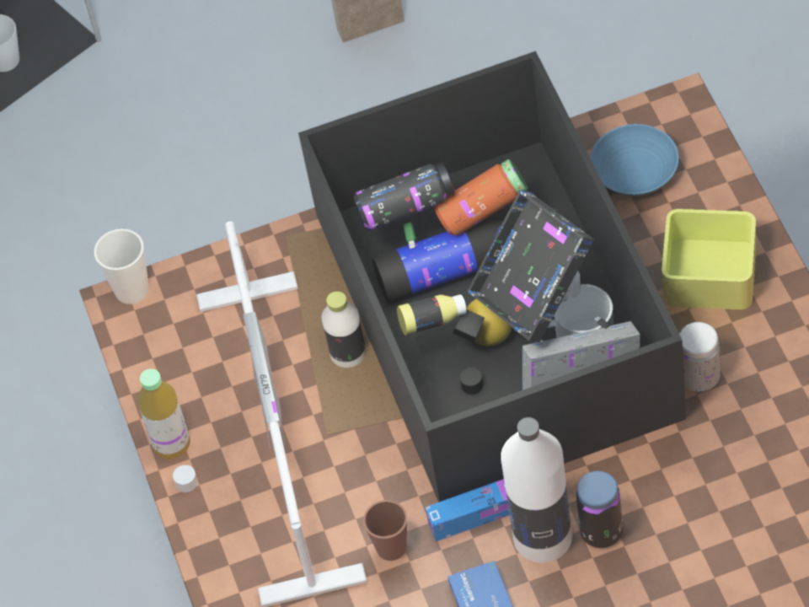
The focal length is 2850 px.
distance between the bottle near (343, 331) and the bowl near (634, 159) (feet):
2.0
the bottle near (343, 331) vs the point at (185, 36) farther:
point at (185, 36)
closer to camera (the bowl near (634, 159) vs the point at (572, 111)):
bowl near (634, 159)
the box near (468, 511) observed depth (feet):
13.9
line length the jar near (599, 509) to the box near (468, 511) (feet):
0.7
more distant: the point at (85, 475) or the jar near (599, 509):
point at (85, 475)
